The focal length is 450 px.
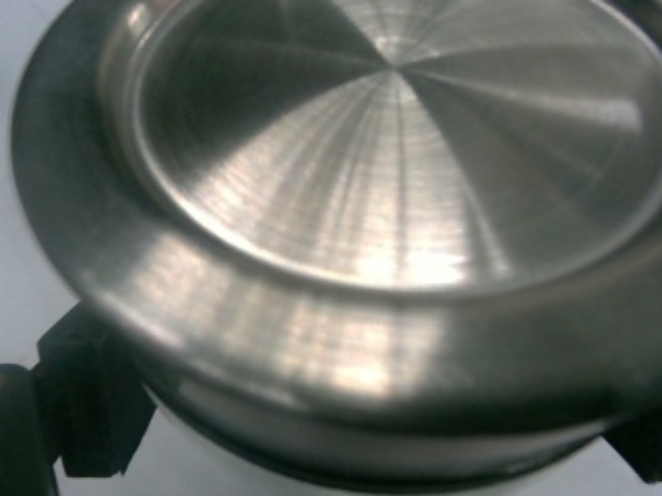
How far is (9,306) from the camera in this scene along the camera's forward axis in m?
0.192

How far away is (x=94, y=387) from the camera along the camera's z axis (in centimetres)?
6.9

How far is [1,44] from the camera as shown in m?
0.320

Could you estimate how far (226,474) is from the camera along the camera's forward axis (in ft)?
0.498

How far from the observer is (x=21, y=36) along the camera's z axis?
326 millimetres
